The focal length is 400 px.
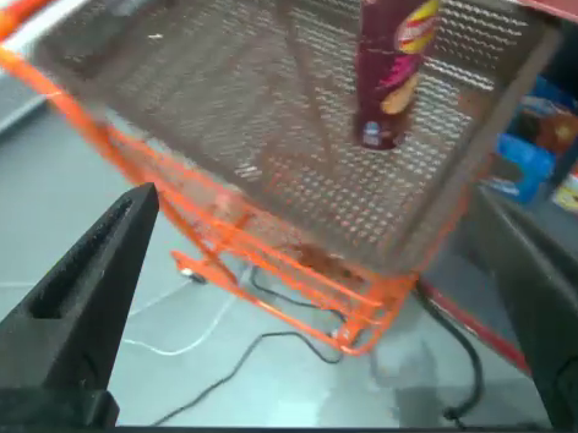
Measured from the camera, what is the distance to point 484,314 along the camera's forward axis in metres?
1.039

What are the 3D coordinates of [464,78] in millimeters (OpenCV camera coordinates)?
(217, -170, 495)

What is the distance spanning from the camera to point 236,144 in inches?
19.59

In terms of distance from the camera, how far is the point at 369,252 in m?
0.362

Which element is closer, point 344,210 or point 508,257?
point 508,257

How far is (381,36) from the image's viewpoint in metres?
0.332

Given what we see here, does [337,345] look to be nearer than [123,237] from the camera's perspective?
No

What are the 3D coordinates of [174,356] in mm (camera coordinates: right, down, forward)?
(-360, 442, 1244)

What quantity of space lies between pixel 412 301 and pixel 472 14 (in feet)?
2.839

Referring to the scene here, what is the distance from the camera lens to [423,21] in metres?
0.320

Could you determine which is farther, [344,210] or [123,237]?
[344,210]

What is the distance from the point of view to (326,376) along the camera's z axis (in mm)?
1143

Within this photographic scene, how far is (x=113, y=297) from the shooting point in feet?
0.310

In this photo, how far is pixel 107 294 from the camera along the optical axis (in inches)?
3.57

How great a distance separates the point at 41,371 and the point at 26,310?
0.71 inches

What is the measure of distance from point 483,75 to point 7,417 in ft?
1.808

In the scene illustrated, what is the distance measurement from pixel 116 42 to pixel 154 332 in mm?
975

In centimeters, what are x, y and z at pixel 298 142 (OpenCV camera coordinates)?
(1.2, -9.0, 49.0)

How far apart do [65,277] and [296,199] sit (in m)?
0.376

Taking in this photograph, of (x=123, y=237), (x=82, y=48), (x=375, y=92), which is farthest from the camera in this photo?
(x=82, y=48)

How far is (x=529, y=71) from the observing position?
1.372 ft

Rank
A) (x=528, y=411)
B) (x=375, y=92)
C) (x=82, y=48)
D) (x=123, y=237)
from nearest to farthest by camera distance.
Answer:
1. (x=123, y=237)
2. (x=375, y=92)
3. (x=82, y=48)
4. (x=528, y=411)
